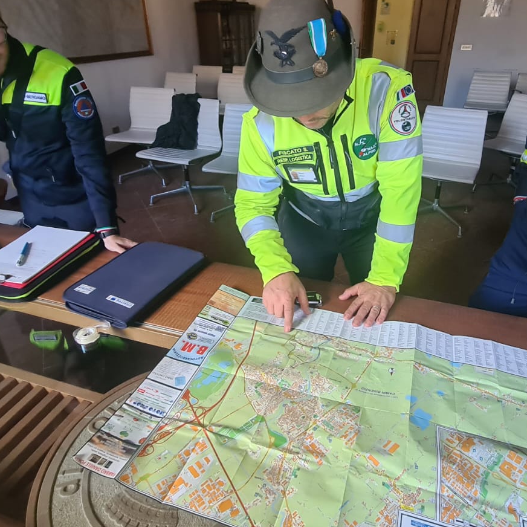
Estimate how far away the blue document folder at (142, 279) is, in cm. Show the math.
Endpoints: (85, 315), (190, 249)
Actual size ≈ 29.9 cm
Size in pixels = √((190 − 85)² + (315 − 249)²) = 124 px
Focal length ≈ 420 px
Distance from the camera = focal length × actual size / size in pixels = 420 × 29.9 / 124 = 101.3 cm
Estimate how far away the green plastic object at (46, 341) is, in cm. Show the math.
Endpoints: (29, 340), (65, 340)
Actual size ≈ 8.4 cm
Size in pixels = 65 − 29 = 36 px
Distance from the camera = focal length × actual size / size in pixels = 420 × 8.4 / 36 = 98.0 cm
